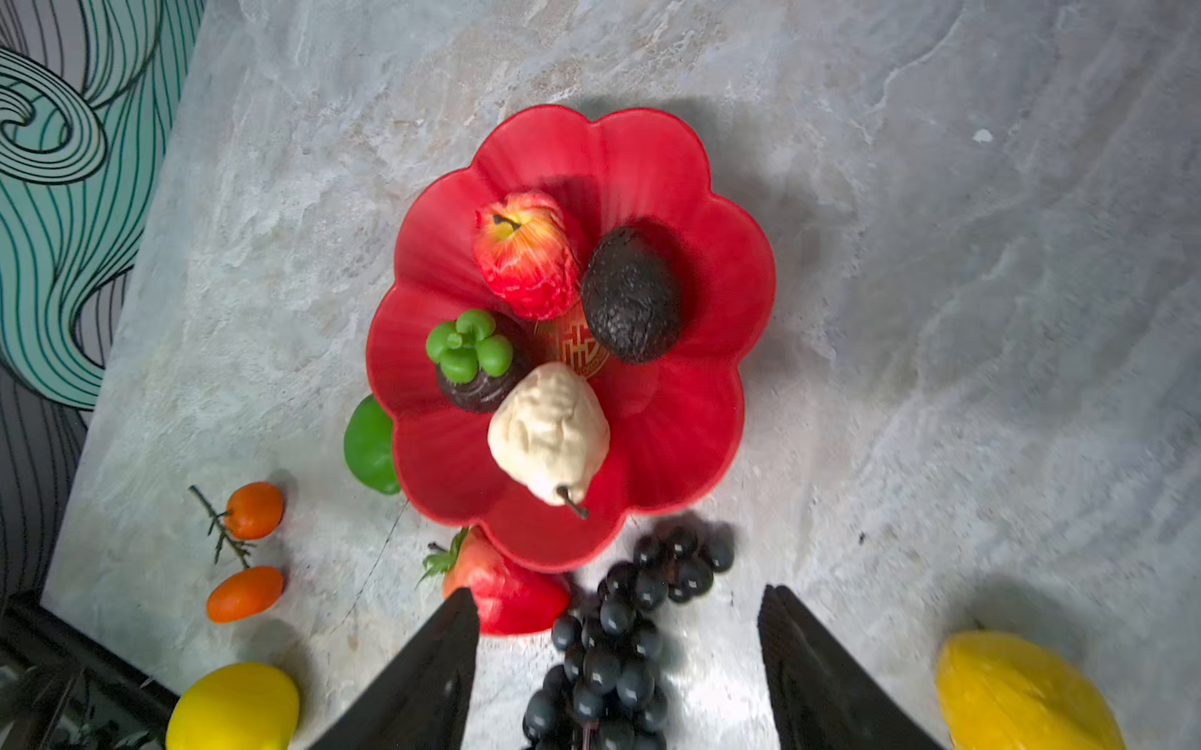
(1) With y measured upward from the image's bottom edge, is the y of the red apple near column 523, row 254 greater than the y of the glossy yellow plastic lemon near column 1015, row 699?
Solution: Yes.
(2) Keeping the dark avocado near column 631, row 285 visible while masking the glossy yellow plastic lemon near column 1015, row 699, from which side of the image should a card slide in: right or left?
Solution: Right.
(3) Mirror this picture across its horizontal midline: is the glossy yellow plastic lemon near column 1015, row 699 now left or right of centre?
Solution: Right.
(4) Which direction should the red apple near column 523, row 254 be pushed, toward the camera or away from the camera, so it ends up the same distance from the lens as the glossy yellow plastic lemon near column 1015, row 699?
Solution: Toward the camera.
